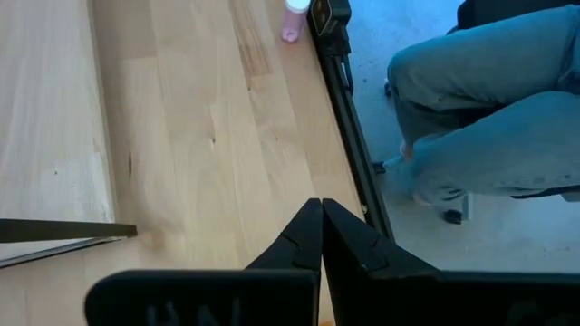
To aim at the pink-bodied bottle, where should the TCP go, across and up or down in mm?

left by 3, then up by 98

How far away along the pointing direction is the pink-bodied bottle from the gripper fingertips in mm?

280

